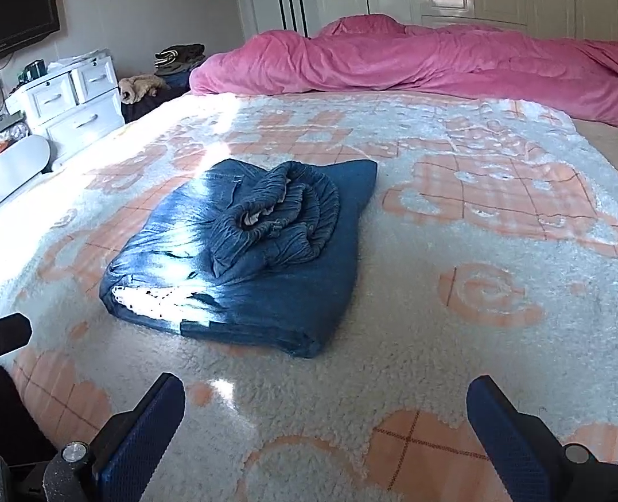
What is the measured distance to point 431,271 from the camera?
23.9 centimetres

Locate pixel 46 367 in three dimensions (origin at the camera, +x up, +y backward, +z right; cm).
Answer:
(-9.3, -22.8, -22.8)

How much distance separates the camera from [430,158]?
40.4 cm

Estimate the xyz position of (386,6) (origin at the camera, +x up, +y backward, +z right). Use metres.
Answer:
(1.882, -2.158, 0.552)

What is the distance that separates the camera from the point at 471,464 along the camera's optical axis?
126 millimetres

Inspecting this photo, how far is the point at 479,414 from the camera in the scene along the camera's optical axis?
87 mm

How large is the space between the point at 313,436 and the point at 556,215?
291 millimetres

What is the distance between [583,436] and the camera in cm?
11.6

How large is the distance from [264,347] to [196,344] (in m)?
0.049

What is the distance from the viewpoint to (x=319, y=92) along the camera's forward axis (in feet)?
2.768

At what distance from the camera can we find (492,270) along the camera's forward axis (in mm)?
228

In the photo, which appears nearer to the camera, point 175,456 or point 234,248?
point 175,456

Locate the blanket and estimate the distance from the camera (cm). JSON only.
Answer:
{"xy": [501, 334], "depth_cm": 18.1}

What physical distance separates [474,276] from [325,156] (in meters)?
0.278

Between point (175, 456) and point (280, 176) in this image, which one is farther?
point (280, 176)

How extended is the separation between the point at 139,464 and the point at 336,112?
2.110 feet

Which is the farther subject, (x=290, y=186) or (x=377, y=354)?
(x=290, y=186)

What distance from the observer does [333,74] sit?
80.3 cm
